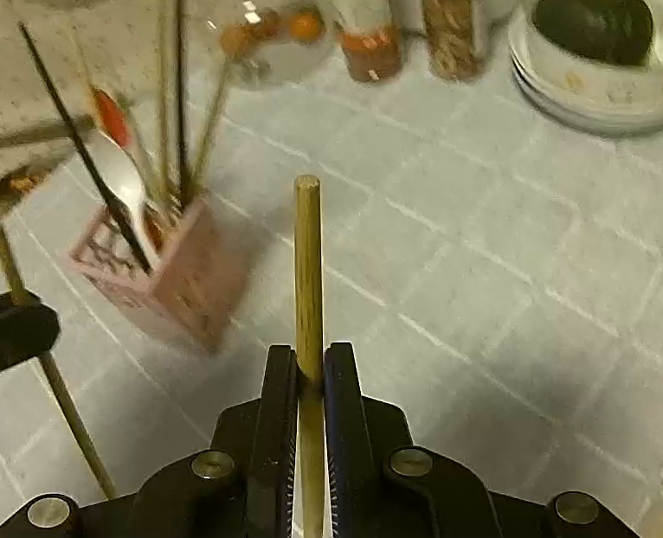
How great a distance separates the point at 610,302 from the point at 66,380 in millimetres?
404

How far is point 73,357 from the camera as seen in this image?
390 millimetres

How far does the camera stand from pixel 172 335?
1.186 feet

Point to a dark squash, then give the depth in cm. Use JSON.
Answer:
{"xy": [596, 22], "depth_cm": 33.2}

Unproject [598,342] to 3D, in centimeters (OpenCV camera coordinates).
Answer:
(17.1, 5.0, 30.9)

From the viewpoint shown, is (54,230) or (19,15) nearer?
(54,230)

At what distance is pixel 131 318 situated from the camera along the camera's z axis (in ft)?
1.21

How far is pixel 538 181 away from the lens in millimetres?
386

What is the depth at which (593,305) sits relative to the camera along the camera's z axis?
32.3 centimetres

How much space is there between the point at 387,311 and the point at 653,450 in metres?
0.20

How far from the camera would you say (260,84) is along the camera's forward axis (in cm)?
52.6

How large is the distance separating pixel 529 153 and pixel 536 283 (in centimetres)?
12.1

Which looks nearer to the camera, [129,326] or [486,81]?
[129,326]

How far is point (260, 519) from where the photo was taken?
2.75 inches

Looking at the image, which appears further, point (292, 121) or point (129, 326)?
point (292, 121)

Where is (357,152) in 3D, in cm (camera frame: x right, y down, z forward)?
(2.2, -9.8, 44.3)

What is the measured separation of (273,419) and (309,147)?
0.39 metres

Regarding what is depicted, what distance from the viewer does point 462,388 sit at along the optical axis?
0.32 meters

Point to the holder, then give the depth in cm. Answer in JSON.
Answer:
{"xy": [171, 282], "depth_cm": 30.2}
